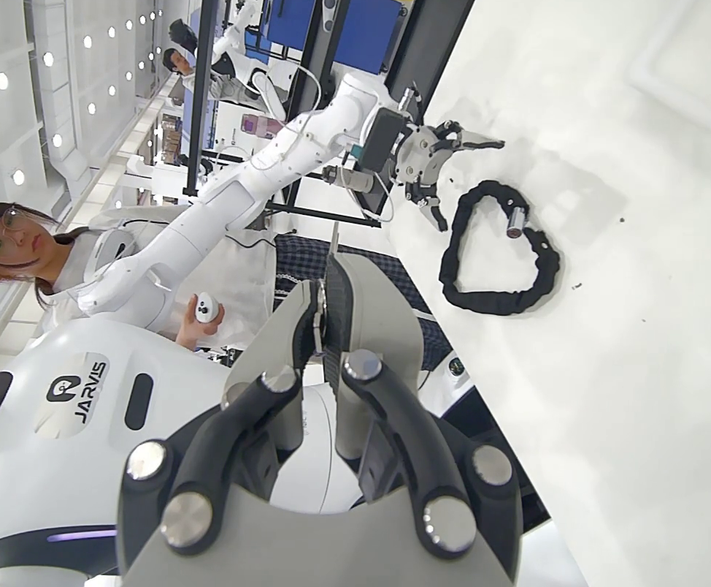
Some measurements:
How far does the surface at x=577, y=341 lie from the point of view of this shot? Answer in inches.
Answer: 16.4in
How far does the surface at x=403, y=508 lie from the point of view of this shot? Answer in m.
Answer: 0.064m
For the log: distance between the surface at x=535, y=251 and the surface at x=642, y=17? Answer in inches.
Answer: 10.9in
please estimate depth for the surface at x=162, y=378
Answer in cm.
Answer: 41.8cm
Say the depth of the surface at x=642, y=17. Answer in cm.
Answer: 35.4cm
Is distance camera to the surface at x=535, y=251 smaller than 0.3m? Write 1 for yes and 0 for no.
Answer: 0
